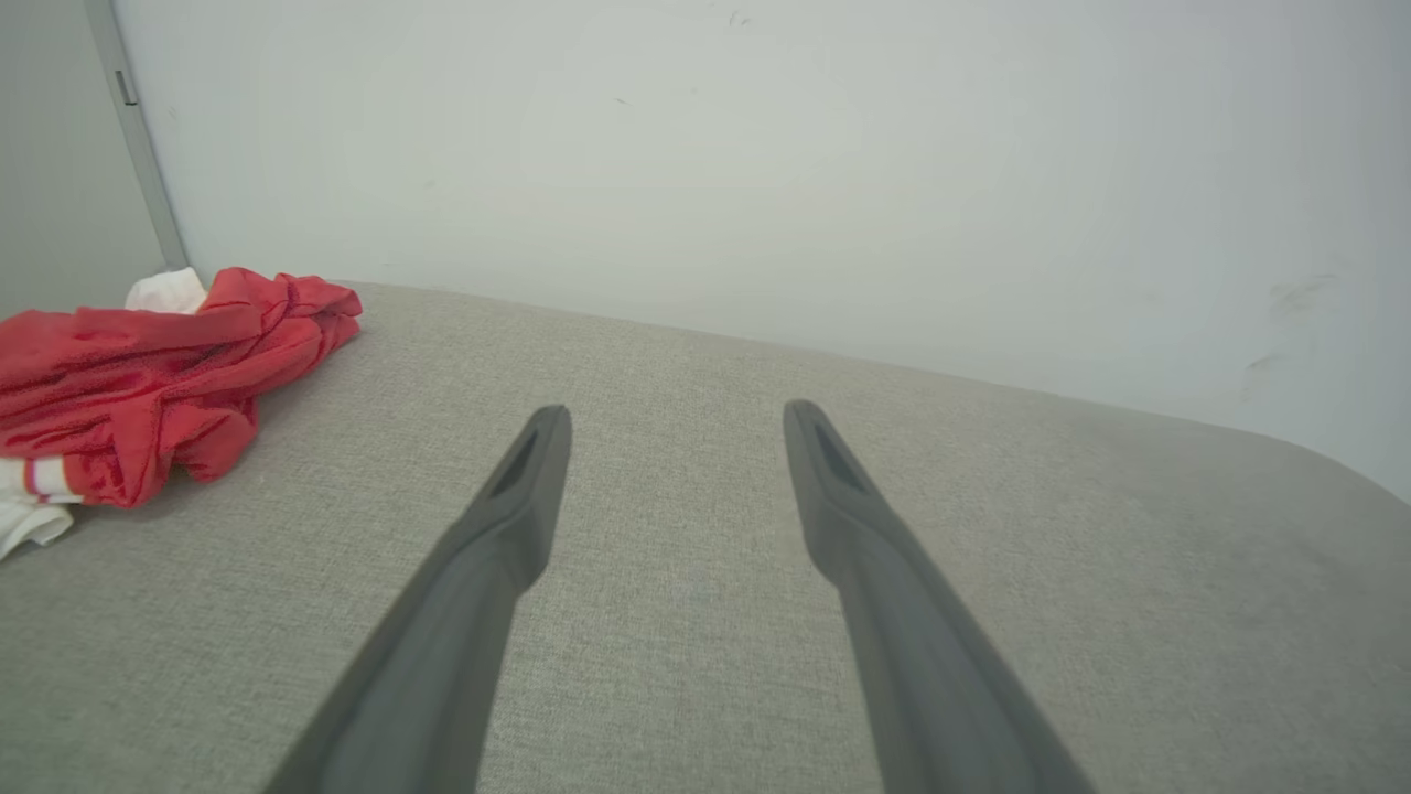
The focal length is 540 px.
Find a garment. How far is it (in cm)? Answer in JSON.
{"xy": [129, 384], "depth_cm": 22.4}
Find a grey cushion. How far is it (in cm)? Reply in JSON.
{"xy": [1173, 558], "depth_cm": 31.2}
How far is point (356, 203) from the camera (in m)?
0.622
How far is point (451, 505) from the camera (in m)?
0.259
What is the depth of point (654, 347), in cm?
43.9
